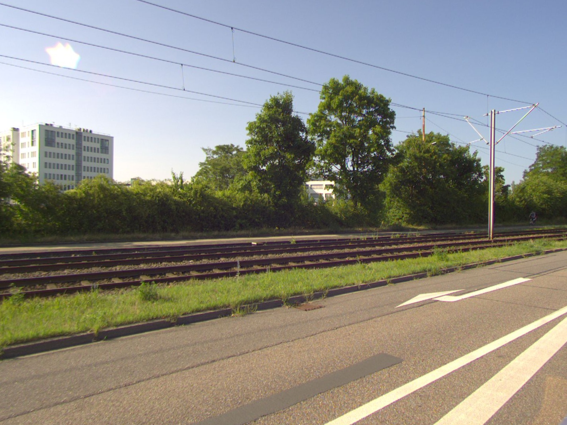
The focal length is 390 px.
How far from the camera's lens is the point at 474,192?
42234mm

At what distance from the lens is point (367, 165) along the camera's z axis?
3325 cm

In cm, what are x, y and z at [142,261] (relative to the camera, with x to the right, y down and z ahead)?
(-424, 142, 1176)

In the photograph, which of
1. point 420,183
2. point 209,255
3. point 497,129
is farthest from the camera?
point 420,183

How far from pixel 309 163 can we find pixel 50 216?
18011 millimetres

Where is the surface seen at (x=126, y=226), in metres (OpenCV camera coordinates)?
(-8.40, 0.74, 20.91)

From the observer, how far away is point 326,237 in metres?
22.3

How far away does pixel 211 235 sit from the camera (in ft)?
73.5

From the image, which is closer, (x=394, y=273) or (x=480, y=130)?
(x=394, y=273)

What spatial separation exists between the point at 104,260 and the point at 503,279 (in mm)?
11240

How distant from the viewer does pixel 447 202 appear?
38442 millimetres

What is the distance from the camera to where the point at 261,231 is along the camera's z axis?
80.3 ft

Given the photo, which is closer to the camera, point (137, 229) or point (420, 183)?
point (137, 229)

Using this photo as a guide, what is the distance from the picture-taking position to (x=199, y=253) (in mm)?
14507

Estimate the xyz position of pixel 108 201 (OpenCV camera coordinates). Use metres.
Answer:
(-8.97, -0.56, 19.91)

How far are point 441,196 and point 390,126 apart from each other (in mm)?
11099

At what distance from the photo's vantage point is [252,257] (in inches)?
524

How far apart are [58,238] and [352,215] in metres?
20.7

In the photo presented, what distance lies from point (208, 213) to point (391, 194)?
18770mm

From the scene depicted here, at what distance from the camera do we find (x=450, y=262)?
10758mm

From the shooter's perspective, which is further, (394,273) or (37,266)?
(37,266)

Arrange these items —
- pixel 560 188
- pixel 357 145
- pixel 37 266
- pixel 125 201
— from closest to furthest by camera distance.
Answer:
pixel 37 266 < pixel 125 201 < pixel 357 145 < pixel 560 188

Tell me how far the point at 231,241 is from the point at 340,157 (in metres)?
15.5
